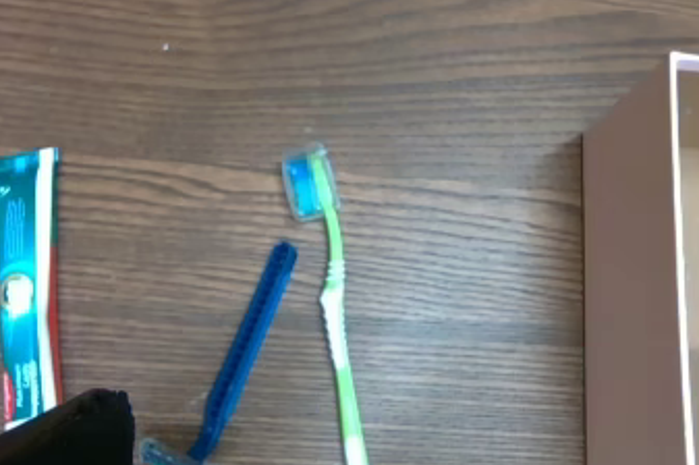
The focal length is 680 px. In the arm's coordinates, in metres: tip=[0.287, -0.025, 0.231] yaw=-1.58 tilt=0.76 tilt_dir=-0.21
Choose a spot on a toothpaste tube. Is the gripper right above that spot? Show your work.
Toothpaste tube: pixel (21, 175)
Spot straight below the gripper: (351, 400)
Error right in the picture ≈ -0.158 m
Error up in the picture ≈ 0.099 m
Picture right, in the arm's axes = (cos(yaw), sin(yaw)) = (cos(-1.58), sin(-1.58)) = (-0.009, -1.000)
Picture up, in the arm's axes = (-sin(yaw), cos(yaw)) = (1.000, -0.009)
Move = error right × picture right + error up × picture up = -0.158 × (-0.009, -1.000) + 0.099 × (1.000, -0.009) = (0.100, 0.157) m
New position = tip + move = (0.287, -0.025) + (0.100, 0.157) = (0.387, 0.132) m
Length of the move = √(0.100² + 0.157²) = 0.186 m
Lined up (within 0.02 m)? 0.186 ≥ 0.02, so no
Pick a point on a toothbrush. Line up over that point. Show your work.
Toothbrush: pixel (308, 169)
Spot straight below the gripper: (351, 400)
Error right in the picture ≈ -0.027 m
Error up in the picture ≈ 0.109 m
Picture right, in the arm's axes = (cos(yaw), sin(yaw)) = (cos(-1.58), sin(-1.58)) = (-0.009, -1.000)
Picture up, in the arm's axes = (-sin(yaw), cos(yaw)) = (1.000, -0.009)
Move = error right × picture right + error up × picture up = -0.027 × (-0.009, -1.000) + 0.109 × (1.000, -0.009) = (0.109, 0.026) m
New position = tip + move = (0.287, -0.025) + (0.109, 0.026) = (0.396, 0.001) m
Length of the move = √(0.109² + 0.026²) = 0.112 m
Lined up to begin with (within 0.02 m)? 0.112 ≥ 0.02, so no
